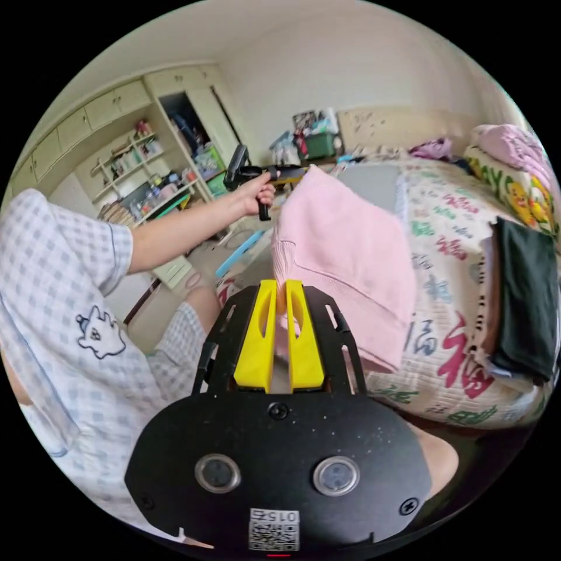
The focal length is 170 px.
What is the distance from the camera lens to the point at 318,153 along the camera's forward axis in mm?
2185

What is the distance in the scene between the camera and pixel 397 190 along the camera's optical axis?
3.002 ft

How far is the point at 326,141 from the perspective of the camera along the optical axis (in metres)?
1.948

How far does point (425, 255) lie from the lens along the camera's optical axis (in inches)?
20.42

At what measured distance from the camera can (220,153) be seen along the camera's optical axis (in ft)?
7.963

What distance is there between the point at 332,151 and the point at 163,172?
323.3cm

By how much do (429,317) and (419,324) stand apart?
0.052 meters

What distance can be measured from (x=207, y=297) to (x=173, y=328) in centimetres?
23.7

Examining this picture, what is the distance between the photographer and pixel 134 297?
8.542 ft

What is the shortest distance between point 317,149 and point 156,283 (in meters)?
3.876

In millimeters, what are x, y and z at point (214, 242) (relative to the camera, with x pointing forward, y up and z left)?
(2969, 853, 1295)

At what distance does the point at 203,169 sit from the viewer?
236.0cm

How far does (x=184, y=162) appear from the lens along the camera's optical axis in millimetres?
2130

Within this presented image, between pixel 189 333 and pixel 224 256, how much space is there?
6.871 ft

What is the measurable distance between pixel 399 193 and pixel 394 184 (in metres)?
0.210

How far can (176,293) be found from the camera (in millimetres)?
2361

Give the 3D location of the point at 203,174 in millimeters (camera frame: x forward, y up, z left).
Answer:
(2389, 2020, 1424)

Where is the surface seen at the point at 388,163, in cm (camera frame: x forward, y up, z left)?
(141.1, 147.1, -125.4)
